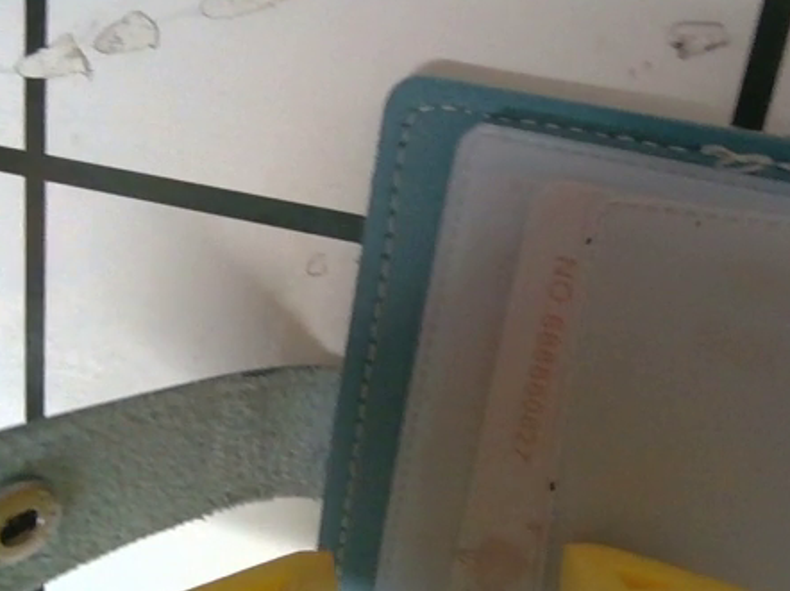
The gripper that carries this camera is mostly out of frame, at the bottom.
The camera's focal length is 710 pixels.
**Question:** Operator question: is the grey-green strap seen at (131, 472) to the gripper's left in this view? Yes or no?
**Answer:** yes

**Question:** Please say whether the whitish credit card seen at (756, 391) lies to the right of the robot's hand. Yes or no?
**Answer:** yes

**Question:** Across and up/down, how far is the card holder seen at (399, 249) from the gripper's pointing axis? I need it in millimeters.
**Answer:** left 7 mm; up 40 mm

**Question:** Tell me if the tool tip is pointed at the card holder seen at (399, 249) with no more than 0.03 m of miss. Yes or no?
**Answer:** no

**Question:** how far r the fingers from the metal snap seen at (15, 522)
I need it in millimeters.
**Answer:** 52 mm

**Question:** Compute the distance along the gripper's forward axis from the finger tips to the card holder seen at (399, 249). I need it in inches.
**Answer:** 0.8 in

